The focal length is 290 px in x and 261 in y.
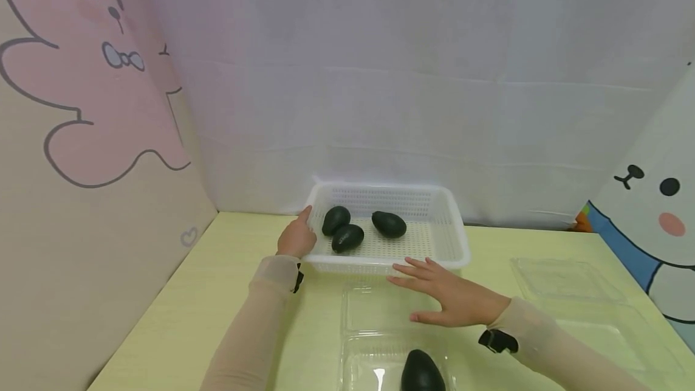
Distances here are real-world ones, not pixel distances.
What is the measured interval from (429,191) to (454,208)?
8.9 centimetres

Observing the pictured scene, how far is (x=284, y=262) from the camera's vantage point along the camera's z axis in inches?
19.39

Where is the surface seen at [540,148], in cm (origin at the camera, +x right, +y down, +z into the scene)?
(43.1, -11.6, 62.1)

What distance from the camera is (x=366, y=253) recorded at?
2.176 ft

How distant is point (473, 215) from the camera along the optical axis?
0.74 meters

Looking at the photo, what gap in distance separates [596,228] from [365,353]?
654mm

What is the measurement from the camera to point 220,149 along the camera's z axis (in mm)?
707

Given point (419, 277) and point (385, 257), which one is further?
point (385, 257)

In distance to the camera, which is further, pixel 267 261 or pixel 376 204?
pixel 376 204

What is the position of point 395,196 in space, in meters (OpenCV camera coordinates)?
(0.123, 0.004, 0.728)

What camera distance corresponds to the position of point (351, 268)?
2.113ft

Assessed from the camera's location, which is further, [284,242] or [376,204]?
[376,204]

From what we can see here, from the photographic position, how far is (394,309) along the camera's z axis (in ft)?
1.83

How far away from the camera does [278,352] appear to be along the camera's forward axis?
49.3 centimetres

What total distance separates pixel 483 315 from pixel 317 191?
17.78 inches

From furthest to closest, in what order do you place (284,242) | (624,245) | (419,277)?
(624,245)
(284,242)
(419,277)

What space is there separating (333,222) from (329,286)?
0.541 feet

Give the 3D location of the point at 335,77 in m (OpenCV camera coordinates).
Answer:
(-0.024, -0.264, 0.582)

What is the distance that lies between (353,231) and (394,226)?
0.10 m

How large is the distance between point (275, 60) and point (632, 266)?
89.8 centimetres

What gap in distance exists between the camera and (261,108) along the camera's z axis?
0.64 m

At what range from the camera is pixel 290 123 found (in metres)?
0.66

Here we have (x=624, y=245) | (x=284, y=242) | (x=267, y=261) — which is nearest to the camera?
(x=267, y=261)
